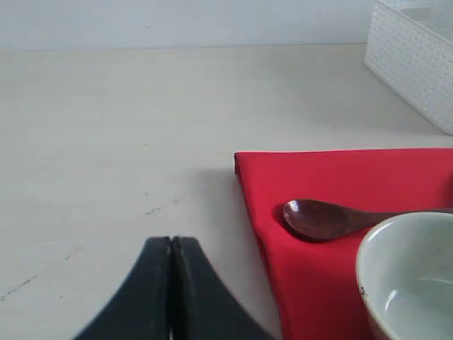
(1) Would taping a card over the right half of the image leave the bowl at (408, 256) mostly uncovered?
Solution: no
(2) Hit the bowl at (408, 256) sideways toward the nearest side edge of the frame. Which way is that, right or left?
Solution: right
